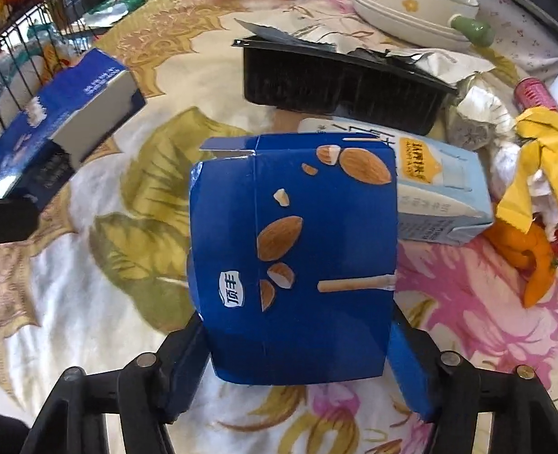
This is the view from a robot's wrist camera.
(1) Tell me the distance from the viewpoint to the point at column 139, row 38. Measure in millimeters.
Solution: 212 mm
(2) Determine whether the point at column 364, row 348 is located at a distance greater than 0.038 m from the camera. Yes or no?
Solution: Yes
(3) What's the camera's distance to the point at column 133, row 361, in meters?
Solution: 0.07 m
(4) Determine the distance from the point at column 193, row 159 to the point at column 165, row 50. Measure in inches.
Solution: 6 in
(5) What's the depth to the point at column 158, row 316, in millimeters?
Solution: 113 mm
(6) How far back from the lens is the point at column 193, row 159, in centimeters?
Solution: 15 cm
